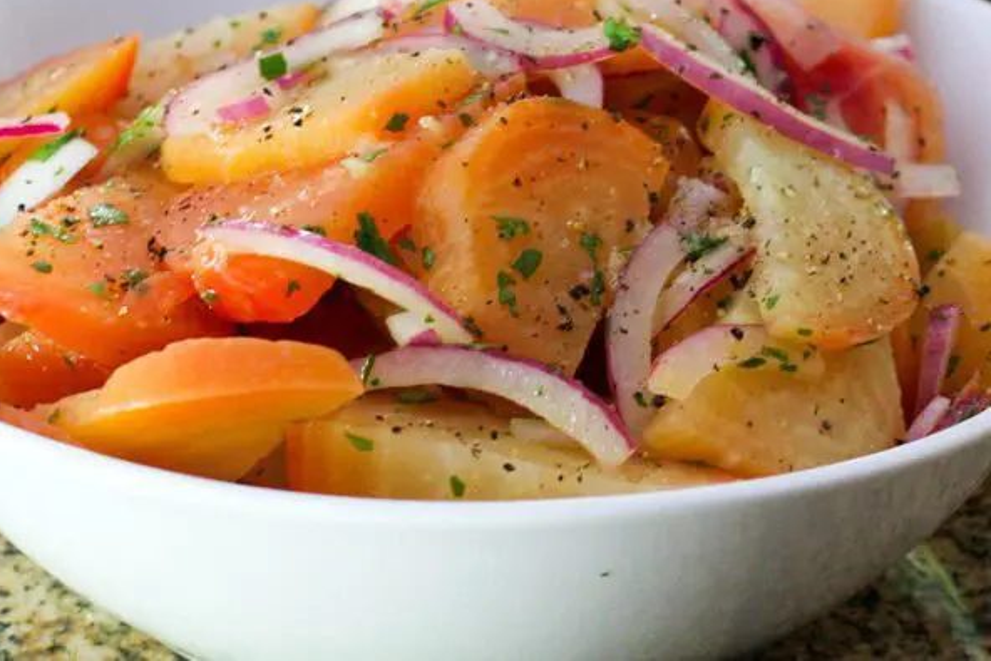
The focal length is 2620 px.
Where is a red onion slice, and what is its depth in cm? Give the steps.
Position in the image: (514, 389)
Edges: (354, 362), (625, 429)
Span in the image = sqrt((625 - 354)^2 + (429 - 362)^2) = 279 px
Physical span ≈ 3.9 cm
Distance from the camera = focal length * physical span / span in the image = 2620 * 3.9 / 279 = 36.6 cm
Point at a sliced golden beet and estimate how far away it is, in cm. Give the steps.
Position in the image: (456, 457)
Edges: (288, 440), (727, 477)
Span in the image = sqrt((727 - 288)^2 + (477 - 440)^2) = 441 px
Physical span ≈ 6.0 cm
Distance from the camera = focal length * physical span / span in the image = 2620 * 6.0 / 441 = 35.6 cm
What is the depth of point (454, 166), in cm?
38.1
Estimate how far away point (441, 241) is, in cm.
37.8
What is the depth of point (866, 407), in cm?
37.8
